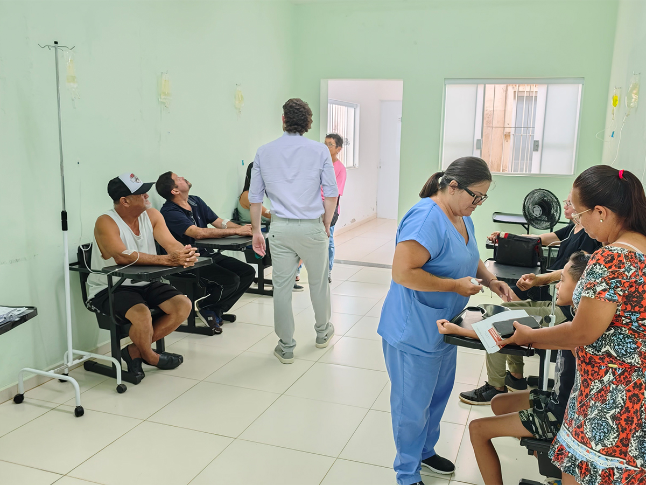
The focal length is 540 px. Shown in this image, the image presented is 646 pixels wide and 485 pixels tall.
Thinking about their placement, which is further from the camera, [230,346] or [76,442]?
[230,346]

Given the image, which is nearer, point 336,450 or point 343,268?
point 336,450

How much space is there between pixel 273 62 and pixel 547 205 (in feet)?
11.8

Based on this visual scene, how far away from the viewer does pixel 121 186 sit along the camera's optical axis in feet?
11.1

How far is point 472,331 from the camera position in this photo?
191 centimetres

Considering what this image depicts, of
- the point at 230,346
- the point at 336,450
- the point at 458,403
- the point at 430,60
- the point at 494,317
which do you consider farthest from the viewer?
the point at 430,60

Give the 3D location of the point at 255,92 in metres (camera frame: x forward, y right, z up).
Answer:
(5.78, -0.70, 1.59)

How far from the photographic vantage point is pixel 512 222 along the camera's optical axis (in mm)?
5365

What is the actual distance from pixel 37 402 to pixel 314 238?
1858mm

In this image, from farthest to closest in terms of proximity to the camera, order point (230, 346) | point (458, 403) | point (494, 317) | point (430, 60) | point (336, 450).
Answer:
point (430, 60) > point (230, 346) > point (458, 403) > point (336, 450) > point (494, 317)

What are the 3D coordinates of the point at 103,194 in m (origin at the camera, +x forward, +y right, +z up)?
(3.79, -1.49, 0.33)

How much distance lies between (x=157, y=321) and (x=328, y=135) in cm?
293

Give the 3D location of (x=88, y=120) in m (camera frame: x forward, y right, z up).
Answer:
(3.63, -1.52, 0.79)

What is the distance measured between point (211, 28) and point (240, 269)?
219 cm

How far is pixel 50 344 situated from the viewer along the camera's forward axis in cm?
346

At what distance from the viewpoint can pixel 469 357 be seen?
3.76 metres

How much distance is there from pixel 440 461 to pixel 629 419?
1108 millimetres

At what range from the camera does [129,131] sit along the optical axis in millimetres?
4001

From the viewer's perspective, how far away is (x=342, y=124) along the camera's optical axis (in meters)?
8.90

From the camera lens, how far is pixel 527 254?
3.44m

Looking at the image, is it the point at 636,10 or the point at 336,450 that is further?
the point at 636,10

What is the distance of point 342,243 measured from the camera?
26.6 feet

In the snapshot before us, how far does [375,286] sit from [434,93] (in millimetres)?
2364
